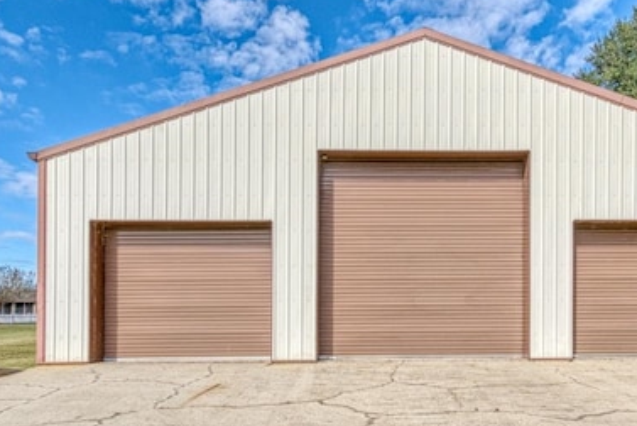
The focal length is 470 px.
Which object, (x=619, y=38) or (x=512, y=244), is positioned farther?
(x=619, y=38)

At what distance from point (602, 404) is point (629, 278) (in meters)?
3.80

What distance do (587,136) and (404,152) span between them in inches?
126

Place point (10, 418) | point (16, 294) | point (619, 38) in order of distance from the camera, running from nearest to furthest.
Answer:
point (10, 418), point (619, 38), point (16, 294)

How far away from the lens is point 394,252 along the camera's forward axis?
8248mm

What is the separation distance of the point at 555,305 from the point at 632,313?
4.88ft

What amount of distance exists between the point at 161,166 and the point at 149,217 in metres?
0.88

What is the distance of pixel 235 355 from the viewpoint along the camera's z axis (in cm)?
839

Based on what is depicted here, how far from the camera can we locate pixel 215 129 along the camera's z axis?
850 centimetres

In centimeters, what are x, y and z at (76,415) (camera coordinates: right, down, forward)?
(-246, 212, 539)

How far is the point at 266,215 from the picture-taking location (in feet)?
27.3

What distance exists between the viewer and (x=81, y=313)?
858 cm

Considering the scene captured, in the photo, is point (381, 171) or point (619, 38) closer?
point (381, 171)

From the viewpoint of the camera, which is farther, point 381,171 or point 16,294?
point 16,294

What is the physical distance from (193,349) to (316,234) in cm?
290

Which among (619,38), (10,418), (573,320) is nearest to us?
(10,418)

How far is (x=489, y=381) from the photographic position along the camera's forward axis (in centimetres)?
607

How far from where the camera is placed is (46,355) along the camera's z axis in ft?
28.1

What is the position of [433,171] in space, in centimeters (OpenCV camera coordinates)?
(209, -75, 827)

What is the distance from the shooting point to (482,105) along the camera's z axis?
7943 millimetres

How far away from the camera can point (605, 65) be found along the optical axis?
20.3m

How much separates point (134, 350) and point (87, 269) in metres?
1.57

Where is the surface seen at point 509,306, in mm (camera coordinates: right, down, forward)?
(3361, 1636, 7814)
